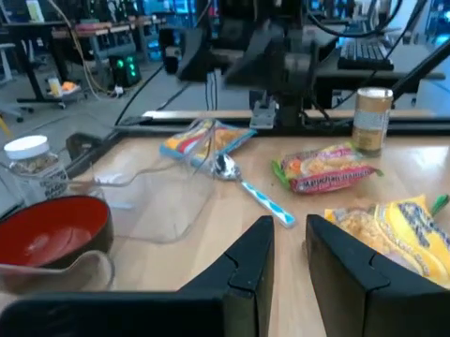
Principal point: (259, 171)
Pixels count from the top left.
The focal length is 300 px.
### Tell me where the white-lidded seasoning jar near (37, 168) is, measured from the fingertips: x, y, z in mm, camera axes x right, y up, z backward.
[-278, 23, -253]

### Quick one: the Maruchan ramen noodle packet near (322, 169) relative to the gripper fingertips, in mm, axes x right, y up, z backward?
[80, 21, -322]

